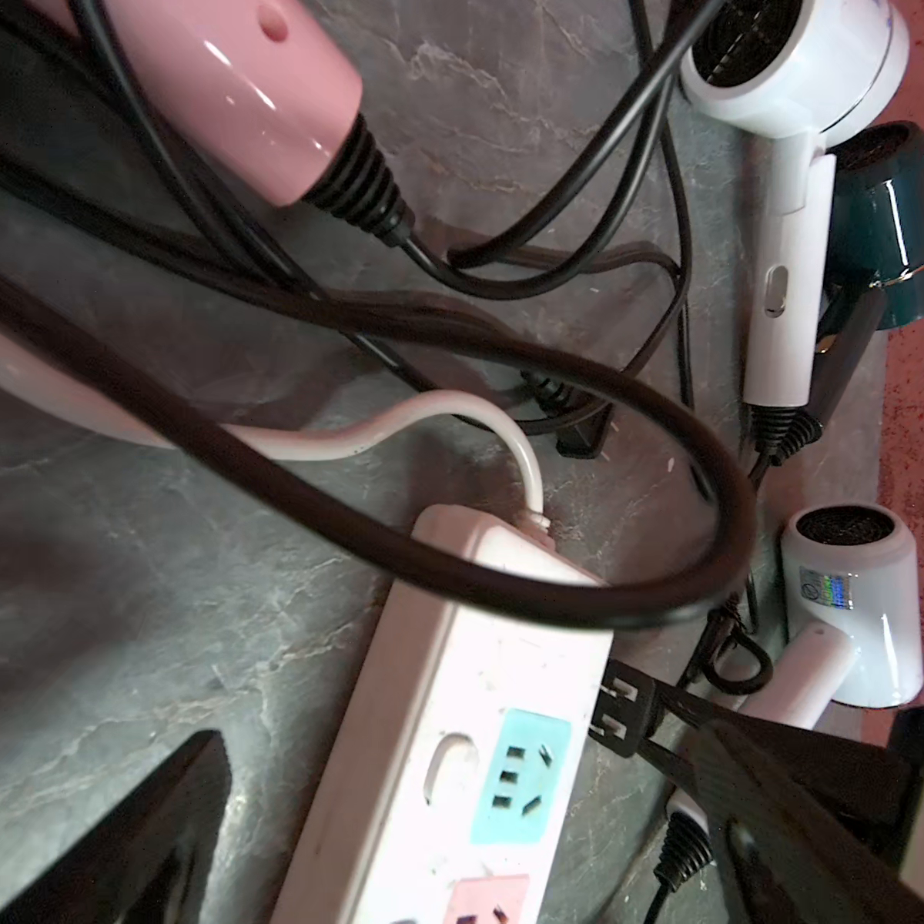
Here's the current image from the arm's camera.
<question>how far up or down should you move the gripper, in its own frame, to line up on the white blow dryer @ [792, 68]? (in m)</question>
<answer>0.126 m up</answer>
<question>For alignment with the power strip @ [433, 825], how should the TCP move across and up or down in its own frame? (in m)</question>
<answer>0.007 m left; 0.050 m down</answer>
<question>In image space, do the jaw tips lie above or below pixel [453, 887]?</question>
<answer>Above</answer>
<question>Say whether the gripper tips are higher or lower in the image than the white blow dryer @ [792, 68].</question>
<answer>Lower</answer>
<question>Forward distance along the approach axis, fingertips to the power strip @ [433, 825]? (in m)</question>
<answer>0.016 m</answer>
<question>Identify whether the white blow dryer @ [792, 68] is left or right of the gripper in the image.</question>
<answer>Right</answer>
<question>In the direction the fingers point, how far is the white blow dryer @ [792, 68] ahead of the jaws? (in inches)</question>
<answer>7.8 in</answer>
